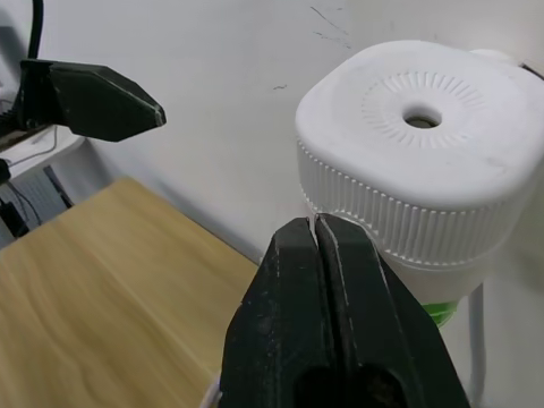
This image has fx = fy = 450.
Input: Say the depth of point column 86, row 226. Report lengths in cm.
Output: 63.4 centimetres
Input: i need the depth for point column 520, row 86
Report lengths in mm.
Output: 103 millimetres
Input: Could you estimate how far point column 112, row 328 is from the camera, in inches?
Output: 19.1 inches
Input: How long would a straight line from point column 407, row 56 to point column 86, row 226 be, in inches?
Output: 23.7 inches
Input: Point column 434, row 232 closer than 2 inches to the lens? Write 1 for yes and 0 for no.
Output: 0
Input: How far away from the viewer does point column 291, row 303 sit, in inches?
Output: 2.6 inches
